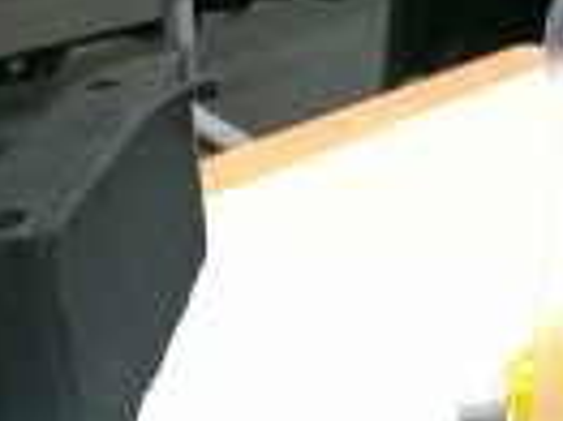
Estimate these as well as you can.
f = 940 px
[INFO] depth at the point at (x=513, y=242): 54.4 cm
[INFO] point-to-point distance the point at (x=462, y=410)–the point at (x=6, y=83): 212.2 cm
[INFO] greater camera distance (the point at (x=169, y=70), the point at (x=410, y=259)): the point at (x=410, y=259)
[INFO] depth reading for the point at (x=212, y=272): 52.7 cm
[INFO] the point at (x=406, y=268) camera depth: 52.4 cm
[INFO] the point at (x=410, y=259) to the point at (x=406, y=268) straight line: 1.0 cm
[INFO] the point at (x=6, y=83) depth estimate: 236.7 cm
